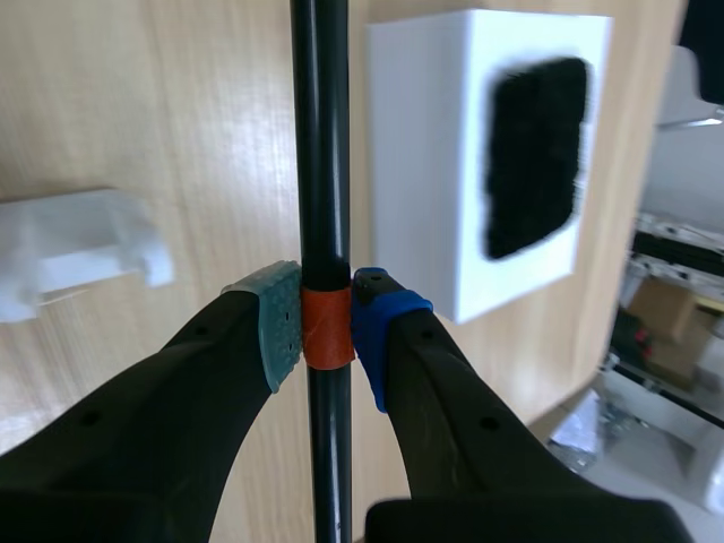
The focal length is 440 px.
[request] Please tell me the depth of the rod at (x=319, y=170) as seen from the camera.
Options: 3.1 cm | 10.8 cm | 5.8 cm | 20.1 cm
[reply] 10.8 cm
[request] Check which of the point at (x=489, y=205) and the point at (x=563, y=281) is farther from the camera.
Options: the point at (x=563, y=281) | the point at (x=489, y=205)
[reply] the point at (x=563, y=281)
[request] Check if the point at (x=620, y=101) is closer to camera than the point at (x=583, y=31).
Options: Yes | No
[reply] No
